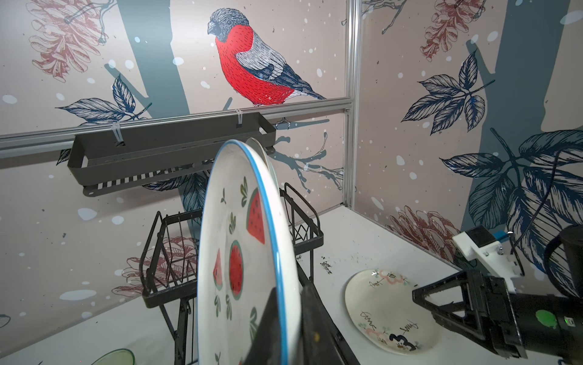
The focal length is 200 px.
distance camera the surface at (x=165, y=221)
Around 16.6 inches
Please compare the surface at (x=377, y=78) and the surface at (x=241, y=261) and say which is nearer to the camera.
The surface at (x=241, y=261)
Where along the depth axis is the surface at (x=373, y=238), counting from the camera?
Around 27.8 inches
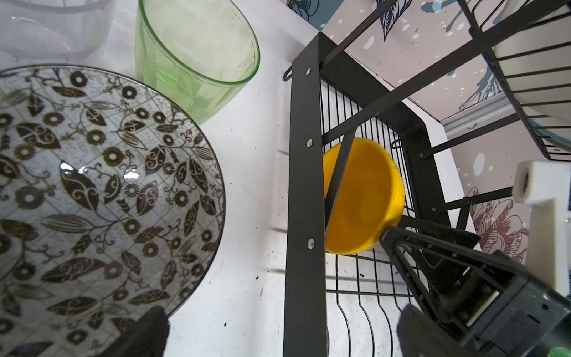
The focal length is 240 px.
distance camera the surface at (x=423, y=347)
Around 3.1 inches
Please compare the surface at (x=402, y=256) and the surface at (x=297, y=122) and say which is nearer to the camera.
The surface at (x=402, y=256)
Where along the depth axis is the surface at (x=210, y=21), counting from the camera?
Around 7.5 inches
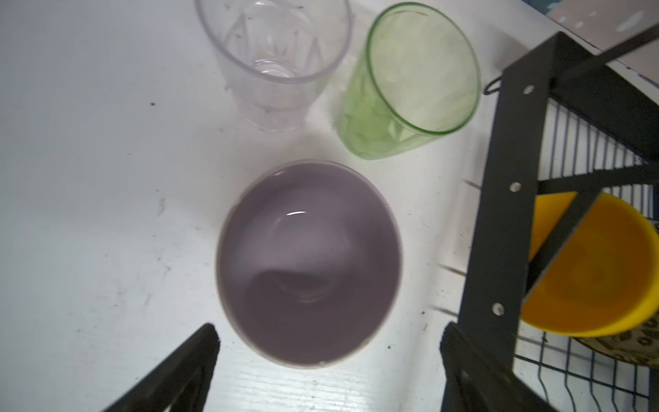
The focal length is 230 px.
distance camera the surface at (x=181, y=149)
Around 7.3 inches
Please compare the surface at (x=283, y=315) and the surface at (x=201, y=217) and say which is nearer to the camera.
The surface at (x=283, y=315)
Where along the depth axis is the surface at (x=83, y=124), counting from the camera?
Around 6.7 inches
